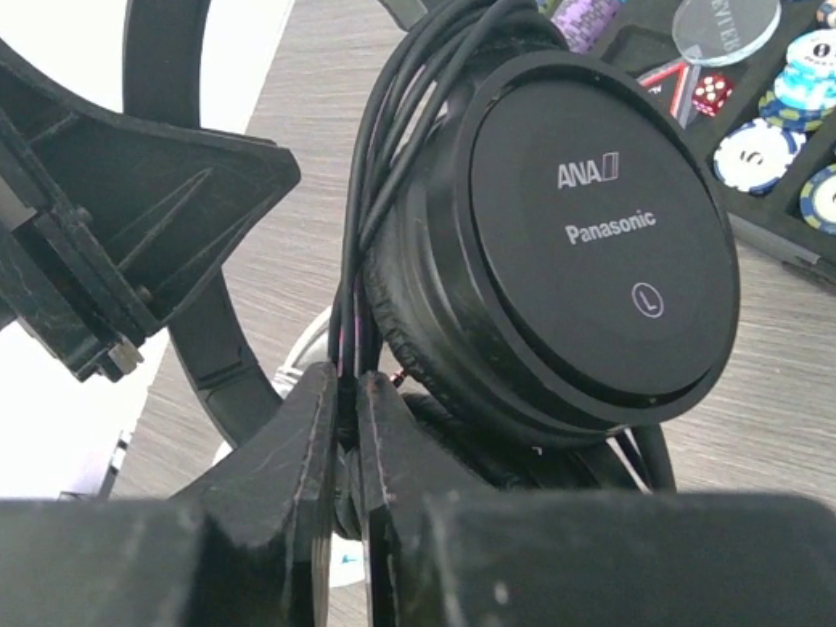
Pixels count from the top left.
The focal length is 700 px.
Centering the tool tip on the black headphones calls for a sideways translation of 4 cm right.
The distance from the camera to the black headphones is 13 cm.
